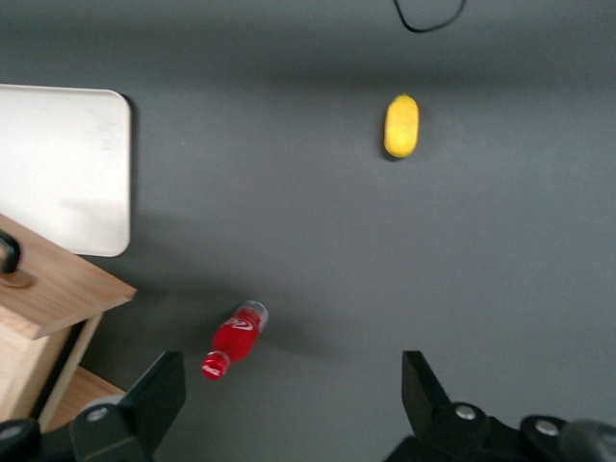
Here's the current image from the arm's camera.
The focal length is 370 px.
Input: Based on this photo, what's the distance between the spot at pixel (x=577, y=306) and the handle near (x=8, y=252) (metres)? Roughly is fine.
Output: 0.76 meters
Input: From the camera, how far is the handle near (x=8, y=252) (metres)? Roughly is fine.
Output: 0.35 meters
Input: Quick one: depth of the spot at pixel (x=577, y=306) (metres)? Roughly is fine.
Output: 0.59 meters
